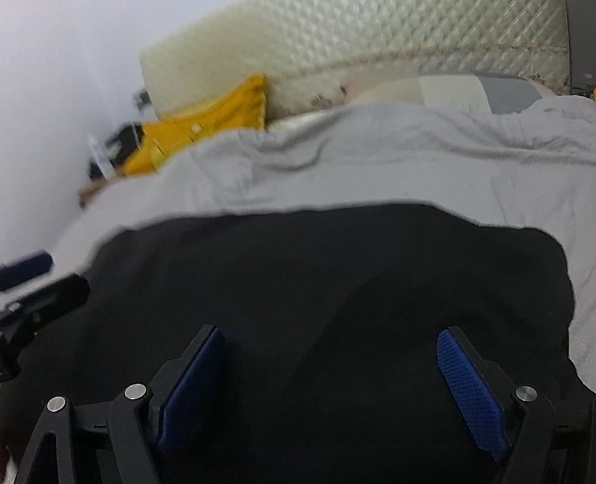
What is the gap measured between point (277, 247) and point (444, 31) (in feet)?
3.27

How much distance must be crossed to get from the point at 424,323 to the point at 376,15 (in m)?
1.03

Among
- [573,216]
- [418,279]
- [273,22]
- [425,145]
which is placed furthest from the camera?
[273,22]

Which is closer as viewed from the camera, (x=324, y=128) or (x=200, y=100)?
(x=324, y=128)

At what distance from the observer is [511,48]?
2.213 ft

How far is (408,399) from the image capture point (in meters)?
0.09

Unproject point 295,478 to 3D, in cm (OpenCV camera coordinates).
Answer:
(-0.3, 7.8, 8.0)

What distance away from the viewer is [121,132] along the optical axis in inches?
54.87

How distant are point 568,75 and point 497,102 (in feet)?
1.80

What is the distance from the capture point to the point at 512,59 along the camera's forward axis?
27.40 inches

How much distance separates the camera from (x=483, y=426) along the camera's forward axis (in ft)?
0.20

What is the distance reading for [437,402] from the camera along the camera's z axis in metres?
0.09

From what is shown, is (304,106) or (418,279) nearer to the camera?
(418,279)

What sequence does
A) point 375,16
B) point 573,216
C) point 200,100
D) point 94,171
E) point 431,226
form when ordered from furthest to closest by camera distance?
point 94,171 > point 200,100 > point 375,16 > point 573,216 > point 431,226

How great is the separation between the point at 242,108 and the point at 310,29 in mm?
363

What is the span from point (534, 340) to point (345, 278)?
0.09 meters

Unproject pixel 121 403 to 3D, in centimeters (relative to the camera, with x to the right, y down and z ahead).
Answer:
(-4.8, 4.2, 6.4)

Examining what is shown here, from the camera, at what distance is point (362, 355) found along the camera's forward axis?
0.11m

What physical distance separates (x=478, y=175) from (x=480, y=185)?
3.0cm

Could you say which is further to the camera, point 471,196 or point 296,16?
point 296,16

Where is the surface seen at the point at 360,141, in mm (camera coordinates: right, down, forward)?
(122, -202, 584)

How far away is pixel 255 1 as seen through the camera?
2.742 ft

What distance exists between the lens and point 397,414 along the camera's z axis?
90 mm
